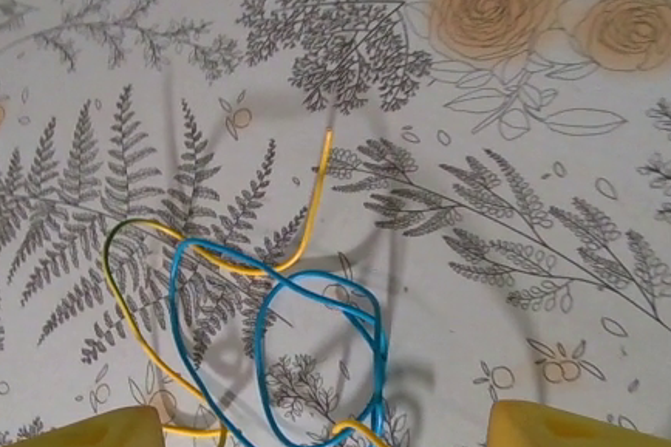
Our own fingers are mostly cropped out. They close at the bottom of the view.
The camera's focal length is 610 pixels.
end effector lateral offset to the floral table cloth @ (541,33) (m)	right 0.07
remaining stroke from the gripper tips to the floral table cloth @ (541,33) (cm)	12
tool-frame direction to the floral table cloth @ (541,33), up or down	up
